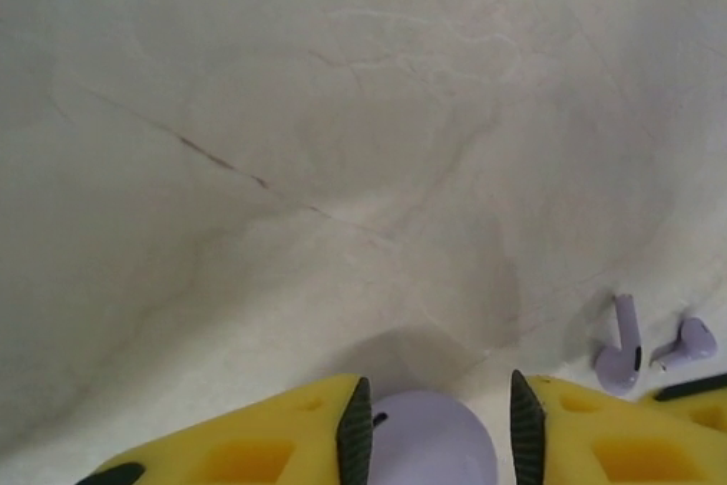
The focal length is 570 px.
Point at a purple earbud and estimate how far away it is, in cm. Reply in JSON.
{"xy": [696, 343], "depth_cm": 22.3}
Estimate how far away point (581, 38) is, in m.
0.15
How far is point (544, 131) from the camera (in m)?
0.15
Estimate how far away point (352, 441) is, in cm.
7.9
